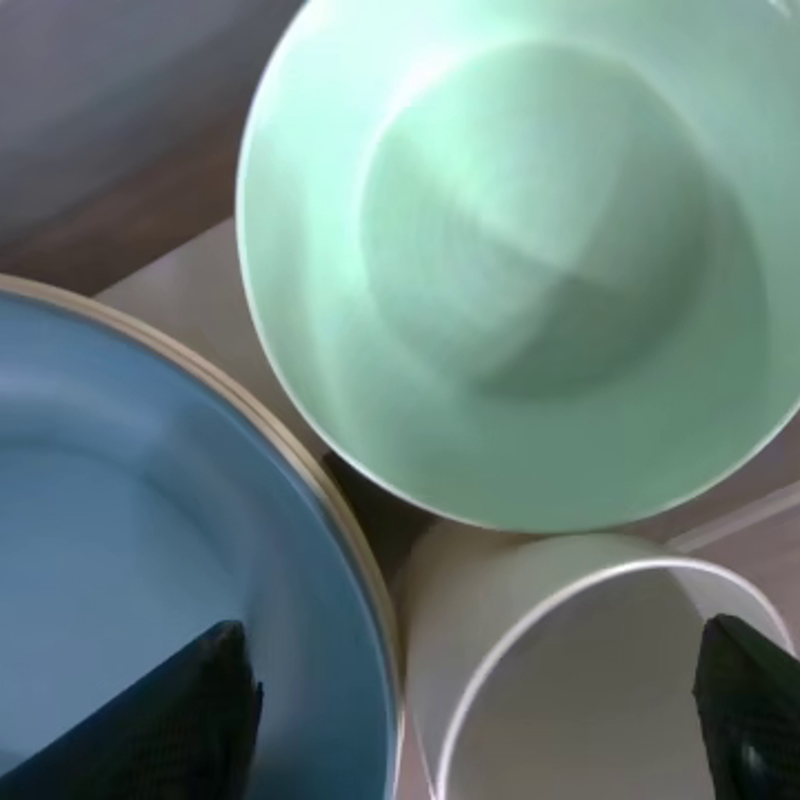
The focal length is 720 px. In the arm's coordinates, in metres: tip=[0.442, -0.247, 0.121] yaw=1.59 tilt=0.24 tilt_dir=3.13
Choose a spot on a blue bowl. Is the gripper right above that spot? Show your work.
Blue bowl: at (50, 507)
Where the gripper would land: (478, 503)
Error right in the image ≈ -0.118 m
Error up in the image ≈ -0.020 m
Image right, in the arm's axes = (cos(yaw), sin(yaw)) = (cos(1.59), sin(1.59)) = (-0.019, 1.000)
Image up, in the arm's axes = (-sin(yaw), cos(yaw)) = (-1.000, -0.019)
Move = error right * image right + error up * image up = -0.118 * (-0.019, 1.000) + (-0.020) * (-1.000, -0.019) = (0.022, -0.118) m
Goal = tip + move = (0.442, -0.247) + (0.022, -0.118) = (0.464, -0.365) m
Length of the move = sqrt(0.022^2 + (-0.118)^2) = 0.120 m
Lined up (within 0.02 m)? 0.120 >= 0.02, so no
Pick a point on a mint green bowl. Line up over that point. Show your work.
Mint green bowl: at (554, 192)
Where the gripper would land: (478, 503)
Error right in the image ≈ 0.018 m
Error up in the image ≈ 0.066 m
Image right, in the arm's axes = (cos(yaw), sin(yaw)) = (cos(1.59), sin(1.59)) = (-0.019, 1.000)
Image up, in the arm's axes = (-sin(yaw), cos(yaw)) = (-1.000, -0.019)
Move = error right * image right + error up * image up = 0.018 * (-0.019, 1.000) + 0.066 * (-1.000, -0.019) = (-0.066, 0.017) m
Goal = tip + move = (0.442, -0.247) + (-0.066, 0.017) = (0.376, -0.230) m
Length of the move = sqrt((-0.066)^2 + 0.017^2) = 0.068 m
Lined up already (within 0.02 m)? 0.068 >= 0.02, so no
